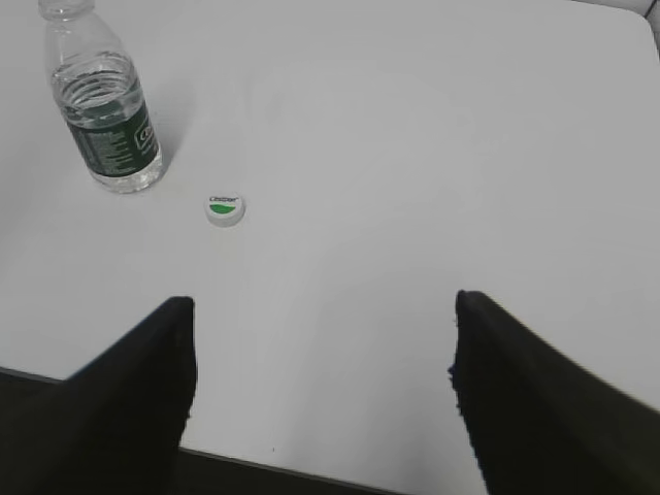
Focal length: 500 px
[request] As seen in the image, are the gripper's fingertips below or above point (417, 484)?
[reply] The gripper's fingertips appear above point (417, 484) in the image.
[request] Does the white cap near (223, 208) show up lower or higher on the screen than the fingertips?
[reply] In the picture, the white cap near (223, 208) appears higher than the fingertips.
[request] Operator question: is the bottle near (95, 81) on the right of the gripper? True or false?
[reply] false
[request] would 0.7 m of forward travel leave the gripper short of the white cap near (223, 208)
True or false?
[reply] false
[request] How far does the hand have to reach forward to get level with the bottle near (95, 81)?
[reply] About 26.0 cm, forward only.
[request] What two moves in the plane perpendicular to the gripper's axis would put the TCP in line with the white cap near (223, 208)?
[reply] Move 8.0 cm to the left and 8.2 cm down.
